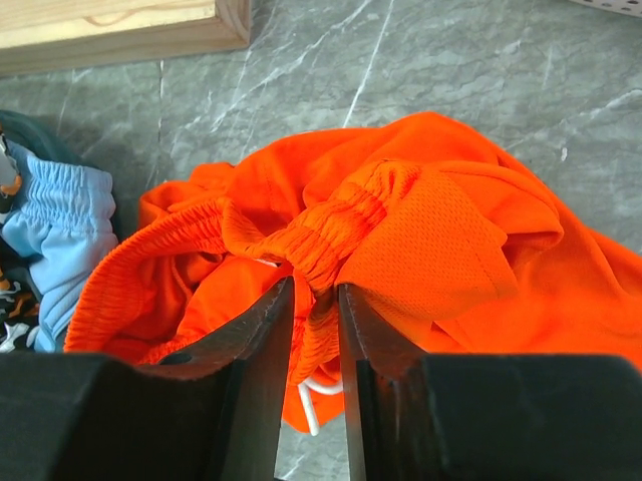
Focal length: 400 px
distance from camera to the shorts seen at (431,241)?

154 millimeters.

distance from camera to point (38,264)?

325 millimeters.

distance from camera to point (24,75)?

420 millimeters.

